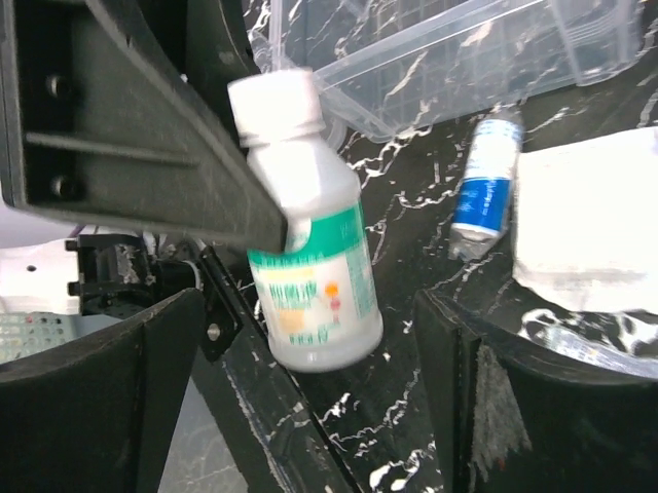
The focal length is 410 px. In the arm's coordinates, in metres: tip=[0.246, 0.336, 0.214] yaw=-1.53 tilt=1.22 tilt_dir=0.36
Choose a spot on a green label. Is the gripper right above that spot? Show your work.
Green label: pixel (309, 278)
Where the gripper would land: (307, 295)
Offset right in the image ≈ 0.016 m
Offset up in the image ≈ 0.002 m
Image right, in the arm's axes = (cos(yaw), sin(yaw)) = (cos(-1.53), sin(-1.53)) = (0.041, -0.999)
Image up, in the arm's axes = (-sin(yaw), cos(yaw)) = (0.999, 0.041)
Move = offset right * image right + offset up * image up = 0.016 * (0.041, -0.999) + 0.002 * (0.999, 0.041) = (0.003, -0.016) m
Goal = tip + move = (0.246, 0.336) + (0.003, -0.016) = (0.249, 0.320) m
Distance to move = sqrt(0.003^2 + (-0.016)^2) = 0.016 m
Lined up (within 0.02 m)? 0.016 < 0.02, so yes
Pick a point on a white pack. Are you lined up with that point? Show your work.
White pack: pixel (586, 216)
Where the gripper would land: (307, 295)
Offset right in the image ≈ 0.076 m
Offset up in the image ≈ 0.059 m
Image right, in the arm's axes = (cos(yaw), sin(yaw)) = (cos(-1.53), sin(-1.53)) = (0.041, -0.999)
Image up, in the arm's axes = (-sin(yaw), cos(yaw)) = (0.999, 0.041)
Move = offset right * image right + offset up * image up = 0.076 * (0.041, -0.999) + 0.059 * (0.999, 0.041) = (0.062, -0.074) m
Goal = tip + move = (0.246, 0.336) + (0.062, -0.074) = (0.308, 0.262) m
Distance to move = sqrt(0.062^2 + (-0.074)^2) = 0.097 m
Lined up (within 0.02 m)? 0.097 >= 0.02, so no
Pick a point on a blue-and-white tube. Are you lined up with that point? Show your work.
Blue-and-white tube: pixel (483, 189)
Where the gripper would land: (307, 295)
Offset right in the image ≈ 0.019 m
Offset up in the image ≈ 0.085 m
Image right, in the arm's axes = (cos(yaw), sin(yaw)) = (cos(-1.53), sin(-1.53)) = (0.041, -0.999)
Image up, in the arm's axes = (-sin(yaw), cos(yaw)) = (0.999, 0.041)
Move = offset right * image right + offset up * image up = 0.019 * (0.041, -0.999) + 0.085 * (0.999, 0.041) = (0.086, -0.015) m
Goal = tip + move = (0.246, 0.336) + (0.086, -0.015) = (0.332, 0.321) m
Distance to move = sqrt(0.086^2 + (-0.015)^2) = 0.087 m
Lined up (within 0.02 m)? 0.087 >= 0.02, so no
